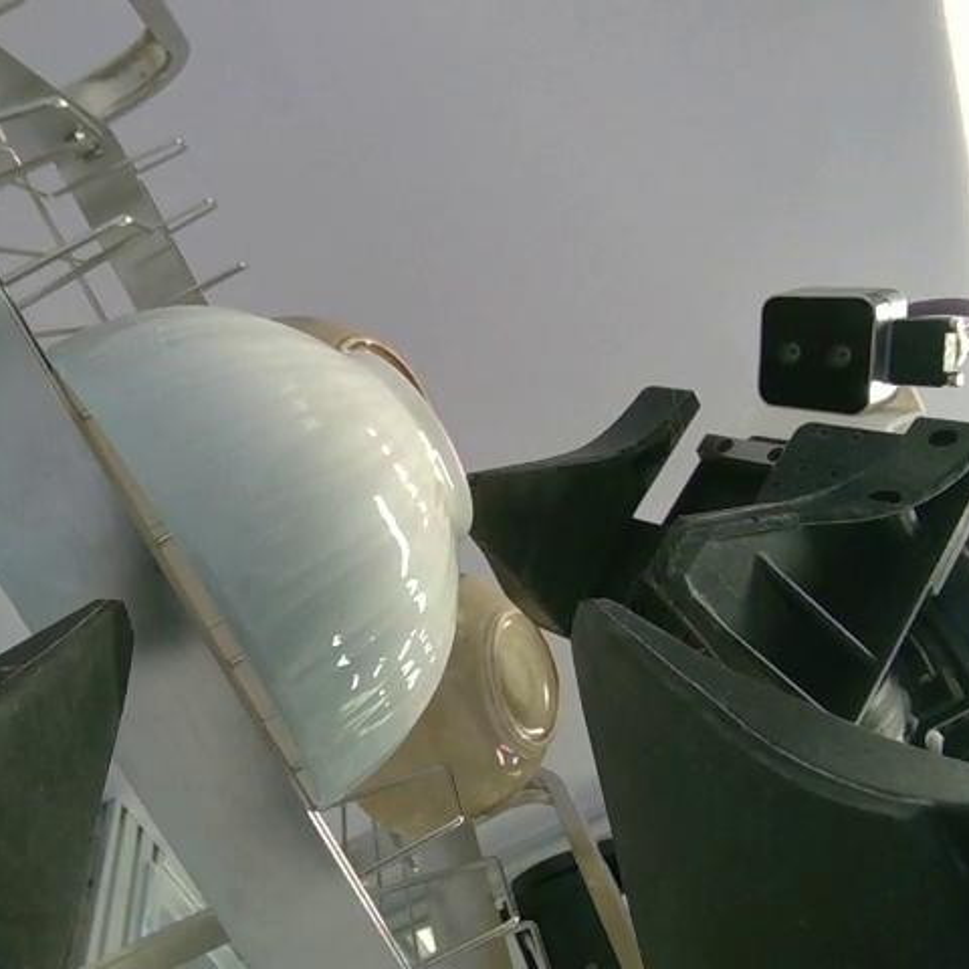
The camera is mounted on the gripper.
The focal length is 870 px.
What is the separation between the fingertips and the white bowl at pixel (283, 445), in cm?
3.4 cm
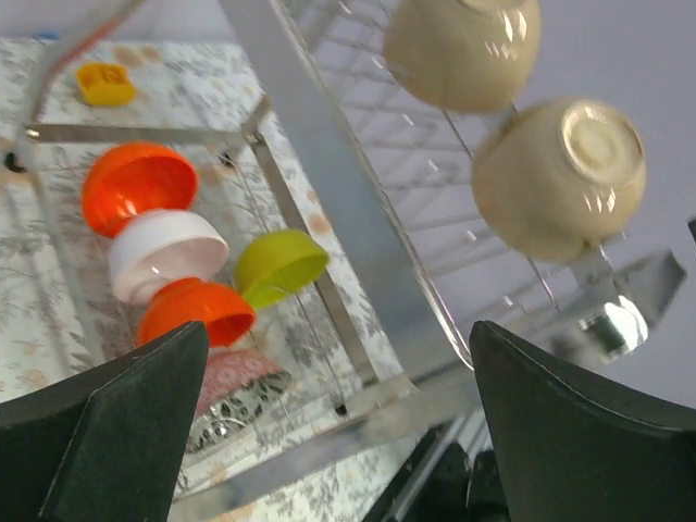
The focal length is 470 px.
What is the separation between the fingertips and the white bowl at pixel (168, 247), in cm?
30.1 cm
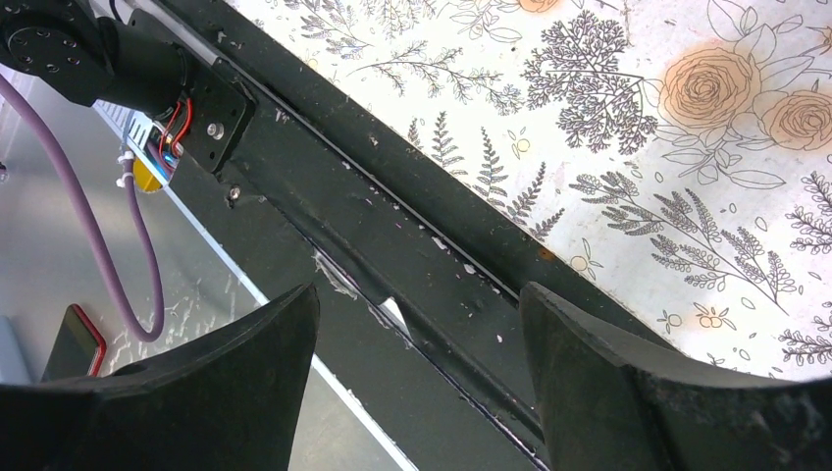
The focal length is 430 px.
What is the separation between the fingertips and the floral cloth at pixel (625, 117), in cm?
15.2 cm
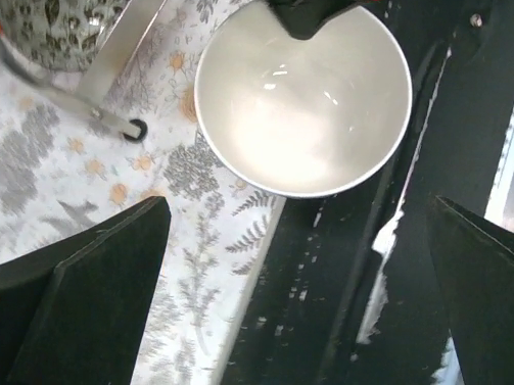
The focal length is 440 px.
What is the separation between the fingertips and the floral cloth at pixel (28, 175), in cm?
41.6 cm
